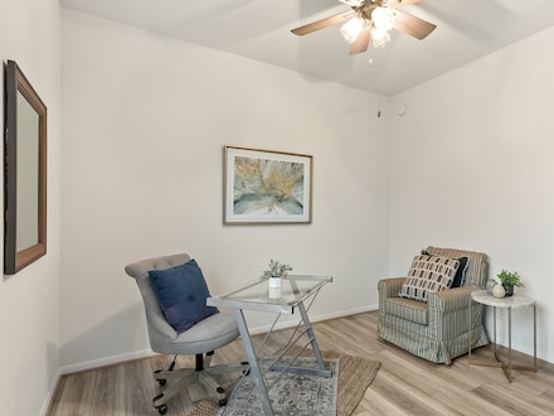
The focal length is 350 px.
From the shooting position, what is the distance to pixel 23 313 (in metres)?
1.92

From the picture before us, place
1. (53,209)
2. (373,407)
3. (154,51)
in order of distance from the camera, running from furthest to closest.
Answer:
(154,51) > (53,209) > (373,407)

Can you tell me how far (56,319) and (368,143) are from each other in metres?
3.53

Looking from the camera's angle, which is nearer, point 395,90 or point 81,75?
point 81,75

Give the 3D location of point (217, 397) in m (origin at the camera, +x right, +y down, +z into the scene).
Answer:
(-0.37, 1.23, 2.32)

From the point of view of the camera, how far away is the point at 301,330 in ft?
12.0

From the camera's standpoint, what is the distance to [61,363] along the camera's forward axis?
290 centimetres

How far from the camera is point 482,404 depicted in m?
2.09

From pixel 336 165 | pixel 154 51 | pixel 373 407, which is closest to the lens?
pixel 373 407

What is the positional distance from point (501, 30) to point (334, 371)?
3.11 m

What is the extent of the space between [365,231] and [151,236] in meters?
2.43

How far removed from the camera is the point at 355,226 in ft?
13.8

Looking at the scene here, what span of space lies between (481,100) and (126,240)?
3512 millimetres

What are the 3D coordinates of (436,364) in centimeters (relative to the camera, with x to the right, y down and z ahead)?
(132, 129, 270)

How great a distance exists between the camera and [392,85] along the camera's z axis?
13.2ft

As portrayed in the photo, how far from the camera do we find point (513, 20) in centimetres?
255

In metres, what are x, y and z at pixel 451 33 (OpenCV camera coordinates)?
(1.50, -1.50, 2.81)

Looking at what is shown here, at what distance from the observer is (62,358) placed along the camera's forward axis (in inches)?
115

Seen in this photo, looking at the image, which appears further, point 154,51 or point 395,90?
point 395,90

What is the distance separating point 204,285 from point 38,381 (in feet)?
3.45

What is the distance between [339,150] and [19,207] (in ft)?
10.1

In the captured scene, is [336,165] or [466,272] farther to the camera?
[336,165]

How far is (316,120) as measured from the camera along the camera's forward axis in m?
3.98
